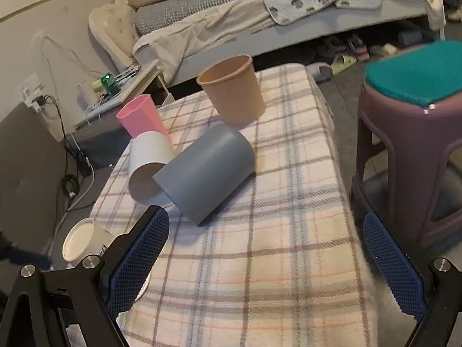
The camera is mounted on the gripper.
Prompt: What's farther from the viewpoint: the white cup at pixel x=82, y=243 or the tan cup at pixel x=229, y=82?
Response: the tan cup

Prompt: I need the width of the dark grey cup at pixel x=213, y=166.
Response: 0.066 m

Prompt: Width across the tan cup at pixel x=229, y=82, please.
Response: 0.074 m

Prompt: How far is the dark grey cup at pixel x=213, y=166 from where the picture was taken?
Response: 0.251 m

